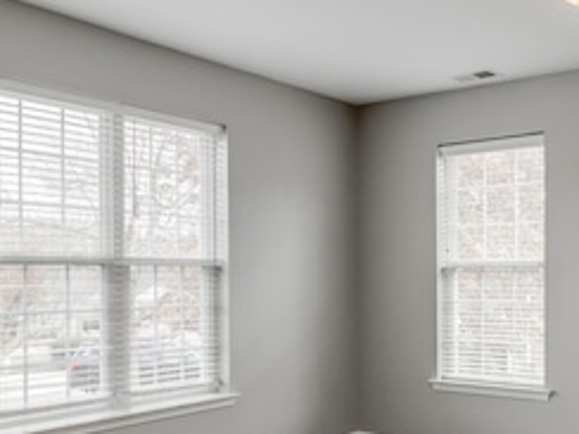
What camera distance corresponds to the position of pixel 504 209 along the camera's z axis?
5.04 metres

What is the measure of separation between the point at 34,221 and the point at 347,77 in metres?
2.24

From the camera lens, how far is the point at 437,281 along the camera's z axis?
531 centimetres

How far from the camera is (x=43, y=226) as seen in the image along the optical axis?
409 cm

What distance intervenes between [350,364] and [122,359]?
2018 millimetres

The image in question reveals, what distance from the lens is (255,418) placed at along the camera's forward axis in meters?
4.97

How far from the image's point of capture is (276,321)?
5.20m

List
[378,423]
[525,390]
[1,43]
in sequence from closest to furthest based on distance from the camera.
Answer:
[1,43], [525,390], [378,423]

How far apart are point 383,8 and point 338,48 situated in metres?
0.72

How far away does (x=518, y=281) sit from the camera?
4905 mm

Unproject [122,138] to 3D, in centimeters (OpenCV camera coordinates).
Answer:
(-91, -43, 446)

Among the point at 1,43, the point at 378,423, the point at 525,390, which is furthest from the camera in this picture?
the point at 378,423

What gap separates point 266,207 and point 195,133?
0.71 metres

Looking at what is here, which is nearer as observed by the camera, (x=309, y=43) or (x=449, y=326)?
(x=309, y=43)

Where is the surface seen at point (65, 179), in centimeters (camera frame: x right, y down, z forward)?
(-115, -18, 421)

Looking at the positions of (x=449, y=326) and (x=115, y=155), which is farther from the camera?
(x=449, y=326)

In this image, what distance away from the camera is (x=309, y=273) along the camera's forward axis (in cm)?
548

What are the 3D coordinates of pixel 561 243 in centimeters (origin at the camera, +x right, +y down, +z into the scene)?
(185, 17, 463)

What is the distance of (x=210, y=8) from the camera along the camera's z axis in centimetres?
397

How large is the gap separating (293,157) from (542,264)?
1962 millimetres

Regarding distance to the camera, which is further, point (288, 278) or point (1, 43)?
point (288, 278)

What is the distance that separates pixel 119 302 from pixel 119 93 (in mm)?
1184

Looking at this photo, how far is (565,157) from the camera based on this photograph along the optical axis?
465 centimetres
